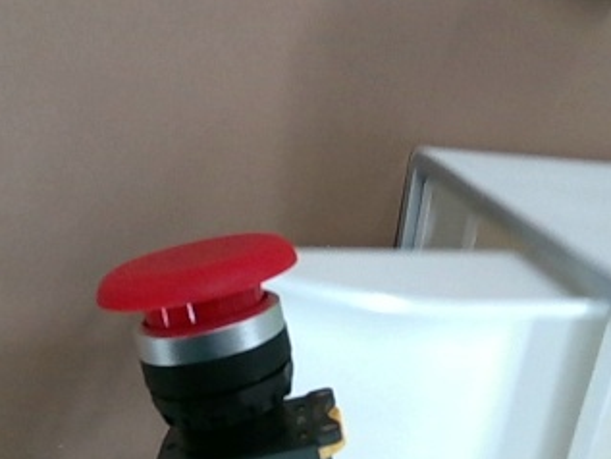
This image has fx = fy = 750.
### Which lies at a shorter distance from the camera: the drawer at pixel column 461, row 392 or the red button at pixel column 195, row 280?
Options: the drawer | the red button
the red button

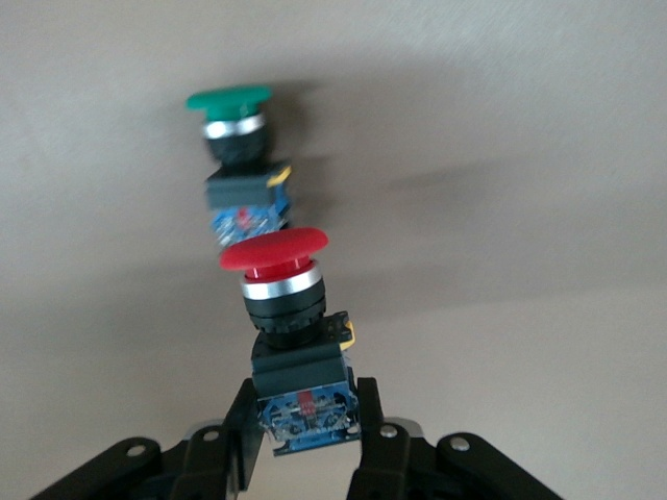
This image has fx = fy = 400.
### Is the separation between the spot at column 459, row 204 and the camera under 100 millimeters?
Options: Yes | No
No

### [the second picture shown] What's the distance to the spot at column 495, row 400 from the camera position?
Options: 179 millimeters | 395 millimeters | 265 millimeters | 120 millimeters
265 millimeters

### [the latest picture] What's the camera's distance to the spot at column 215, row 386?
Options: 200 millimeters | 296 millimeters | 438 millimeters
296 millimeters

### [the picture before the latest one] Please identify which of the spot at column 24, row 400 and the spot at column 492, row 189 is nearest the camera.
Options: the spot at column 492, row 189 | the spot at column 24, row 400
the spot at column 492, row 189

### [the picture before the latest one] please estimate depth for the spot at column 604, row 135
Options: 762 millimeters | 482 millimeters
482 millimeters

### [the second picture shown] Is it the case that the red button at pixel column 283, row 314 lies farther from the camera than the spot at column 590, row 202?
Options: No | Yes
No

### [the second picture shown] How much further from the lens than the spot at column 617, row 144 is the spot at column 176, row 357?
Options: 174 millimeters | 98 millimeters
98 millimeters

